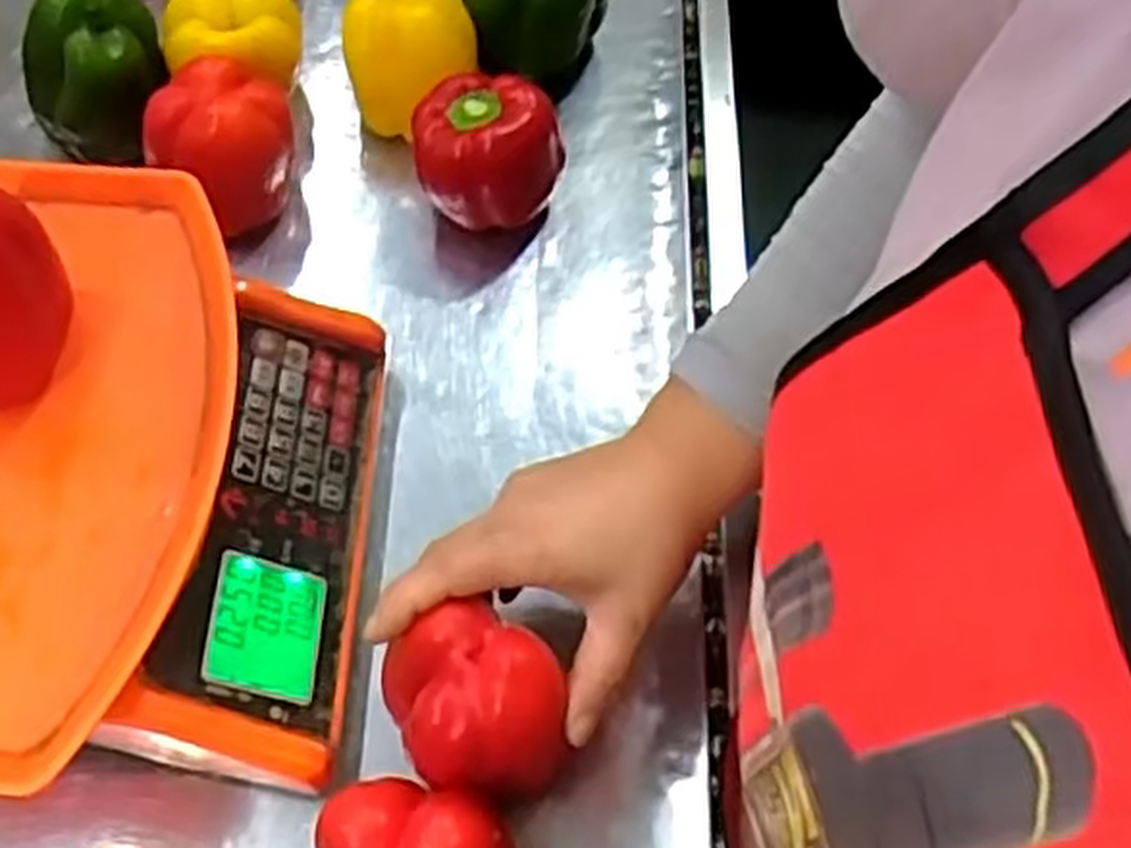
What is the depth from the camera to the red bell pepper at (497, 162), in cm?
67.3
